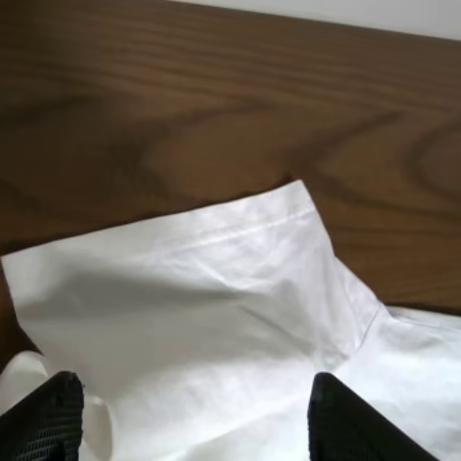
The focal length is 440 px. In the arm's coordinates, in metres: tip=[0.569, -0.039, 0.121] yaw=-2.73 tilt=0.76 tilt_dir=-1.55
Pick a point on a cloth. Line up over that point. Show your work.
Cloth: pixel (202, 305)
Going straight down, the gripper lands at: (103, 368)
Gap right in the image ≈ 0.053 m
Gap up in the image ≈ 0.032 m
Image right, in the arm's axes = (cos(yaw), sin(yaw)) = (cos(-2.73), sin(-2.73)) = (-0.916, -0.400)
Image up, in the arm's axes = (-sin(yaw), cos(yaw)) = (0.400, -0.916)
Move = gap right * image right + gap up * image up = 0.053 * (-0.916, -0.400) + 0.032 * (0.400, -0.916) = (-0.036, -0.051) m
Target = tip + move = (0.569, -0.039) + (-0.036, -0.051) = (0.533, -0.090) m
Distance to move = sqrt((-0.036)^2 + (-0.051)^2) = 0.062 m
Lined up before the move (within 0.02 m)? 0.062 >= 0.02, so no
